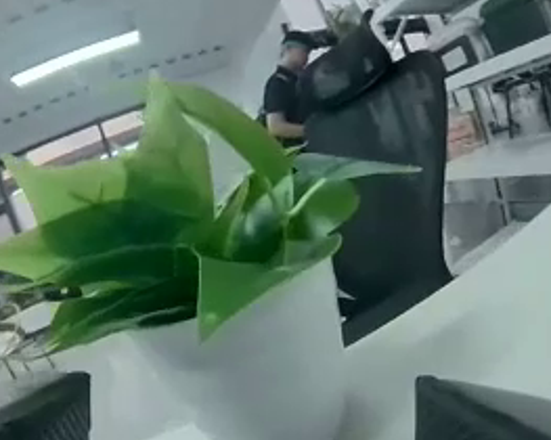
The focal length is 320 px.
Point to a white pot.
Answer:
[258, 365]

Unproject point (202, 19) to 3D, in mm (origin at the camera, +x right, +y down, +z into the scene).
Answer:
(-870, -2505, 3510)

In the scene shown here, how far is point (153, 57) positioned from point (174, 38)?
18.56 inches

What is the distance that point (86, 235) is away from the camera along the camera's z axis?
5.24 inches

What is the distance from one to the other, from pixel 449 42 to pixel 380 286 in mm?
1217

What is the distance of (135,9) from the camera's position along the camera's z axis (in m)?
2.732

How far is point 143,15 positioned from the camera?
289.6cm

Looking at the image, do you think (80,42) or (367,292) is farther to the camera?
(80,42)

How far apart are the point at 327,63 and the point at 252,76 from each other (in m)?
4.561

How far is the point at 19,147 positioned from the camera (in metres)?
3.864

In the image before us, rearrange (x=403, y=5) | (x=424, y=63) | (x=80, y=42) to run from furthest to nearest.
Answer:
(x=80, y=42), (x=403, y=5), (x=424, y=63)

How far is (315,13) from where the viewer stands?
546.0cm

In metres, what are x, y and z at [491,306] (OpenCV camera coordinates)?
(0.165, 0.065, 0.217)

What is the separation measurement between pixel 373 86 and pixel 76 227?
2.355 ft

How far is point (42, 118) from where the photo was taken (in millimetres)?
3896

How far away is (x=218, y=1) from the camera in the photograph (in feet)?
10.586

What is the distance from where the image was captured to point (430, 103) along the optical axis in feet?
1.860

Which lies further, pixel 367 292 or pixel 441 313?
pixel 367 292
